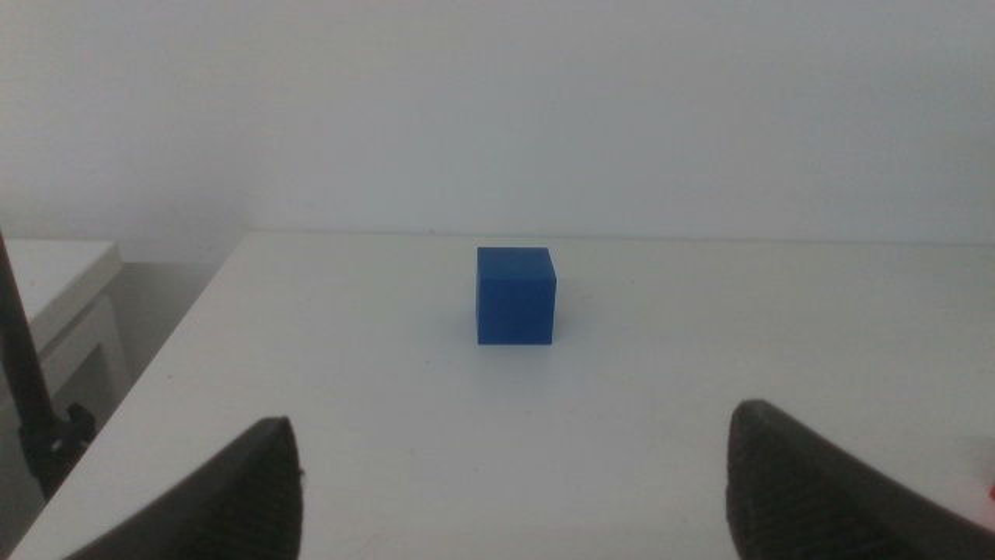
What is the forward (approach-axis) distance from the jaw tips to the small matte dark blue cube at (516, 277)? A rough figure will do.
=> 33 centimeters forward.
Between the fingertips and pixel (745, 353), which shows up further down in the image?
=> The fingertips.
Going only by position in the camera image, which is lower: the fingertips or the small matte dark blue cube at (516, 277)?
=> The fingertips.
